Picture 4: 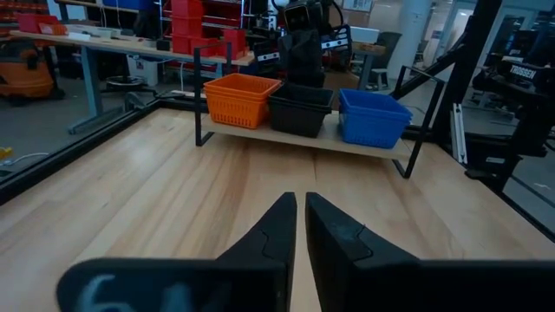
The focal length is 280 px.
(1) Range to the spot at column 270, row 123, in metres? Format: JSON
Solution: {"value_m": 0.56}
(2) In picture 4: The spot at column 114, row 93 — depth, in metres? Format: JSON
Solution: {"value_m": 3.45}
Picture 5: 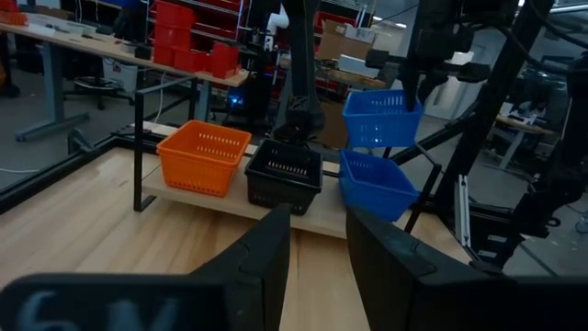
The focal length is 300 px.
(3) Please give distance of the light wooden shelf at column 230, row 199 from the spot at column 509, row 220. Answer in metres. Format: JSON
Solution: {"value_m": 0.68}
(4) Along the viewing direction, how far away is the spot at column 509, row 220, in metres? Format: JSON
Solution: {"value_m": 0.72}
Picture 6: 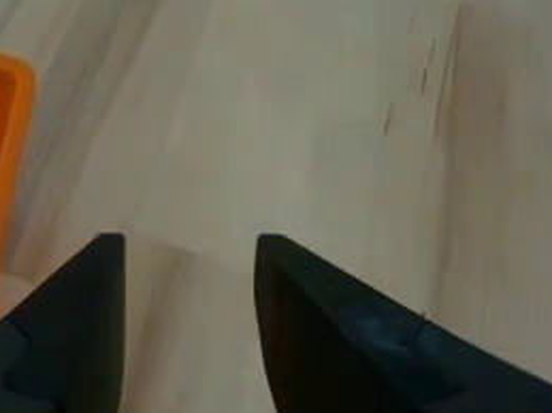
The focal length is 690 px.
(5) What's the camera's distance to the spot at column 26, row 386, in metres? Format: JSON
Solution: {"value_m": 0.06}
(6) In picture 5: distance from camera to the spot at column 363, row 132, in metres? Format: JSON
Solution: {"value_m": 0.51}
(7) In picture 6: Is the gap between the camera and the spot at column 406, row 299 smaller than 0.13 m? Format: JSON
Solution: {"value": false}
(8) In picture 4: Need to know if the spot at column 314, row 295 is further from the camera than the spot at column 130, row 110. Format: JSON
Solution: {"value": false}
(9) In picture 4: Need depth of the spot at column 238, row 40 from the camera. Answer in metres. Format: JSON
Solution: {"value_m": 2.15}
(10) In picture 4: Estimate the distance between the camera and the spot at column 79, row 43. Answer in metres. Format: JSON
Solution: {"value_m": 2.13}
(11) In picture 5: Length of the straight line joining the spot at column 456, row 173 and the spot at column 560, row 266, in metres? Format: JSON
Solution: {"value_m": 2.72}
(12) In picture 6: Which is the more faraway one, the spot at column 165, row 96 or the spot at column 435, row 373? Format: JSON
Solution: {"value": "spot at column 165, row 96"}
